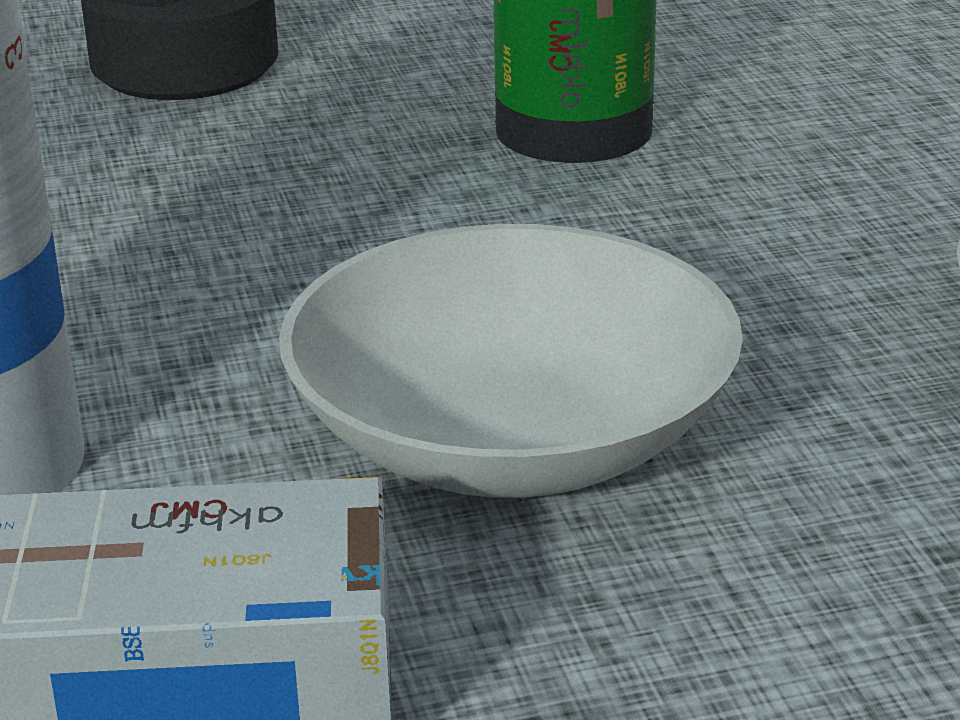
Q: Which is nearer in depth, the spot at pixel (103, 595) or the bowl at (510, 355)? Answer in JSON.
A: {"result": "spot at pixel (103, 595)"}
Q: How far is the spot at pixel (515, 402) from me, looking through this camera (inches)? A rough figure will do. Answer in JSON.
A: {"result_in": 20}
Q: I want to know how far the bowl at (510, 355) is from the spot at pixel (955, 341). Give it in inches. A rough figure will do. Answer in JSON.
A: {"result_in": 5}
Q: How far away does the spot at pixel (541, 367) sit from the point where this was shot (inches)? A rough figure will do. Answer in JSON.
A: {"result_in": 20}
Q: Estimate the distance from the camera to the spot at pixel (955, 341). Give it in inches. A rough figure will do. Answer in JSON.
A: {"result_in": 21}
Q: Distance of the spot at pixel (103, 595) relative to the spot at pixel (555, 308) (inches)? A rough figure will do. Answer in JSON.
A: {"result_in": 7}
